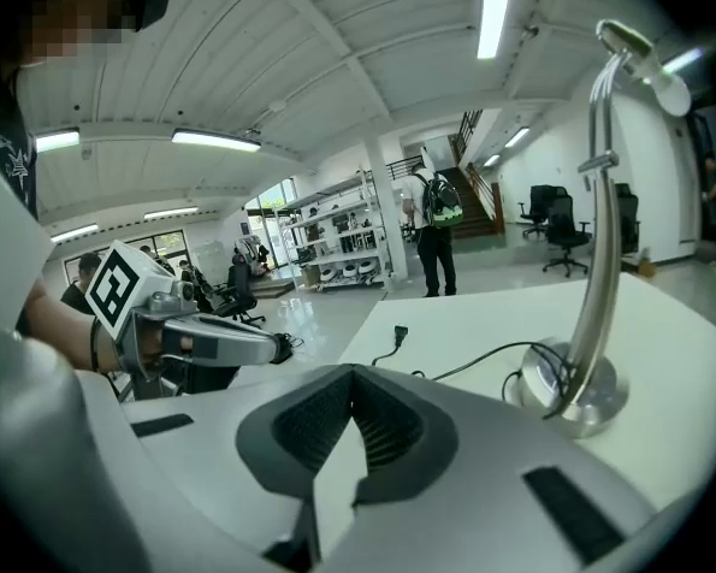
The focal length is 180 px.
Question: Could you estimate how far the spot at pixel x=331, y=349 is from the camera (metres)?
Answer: The spot at pixel x=331, y=349 sits about 1.71 m away.

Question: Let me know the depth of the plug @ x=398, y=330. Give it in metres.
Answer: About 0.34 m from the camera.

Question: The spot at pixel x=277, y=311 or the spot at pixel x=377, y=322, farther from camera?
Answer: It would be the spot at pixel x=277, y=311.

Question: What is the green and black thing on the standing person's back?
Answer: A backpack

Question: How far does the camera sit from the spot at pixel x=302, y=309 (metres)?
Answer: Close to 2.74 m.

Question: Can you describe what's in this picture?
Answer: A fisheye view over a gripper shows a white table with a silver lamp and its cord, in a bright open workspace with people, office chairs, shelves and a staircase.

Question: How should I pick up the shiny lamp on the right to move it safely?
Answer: Support its heavy round base

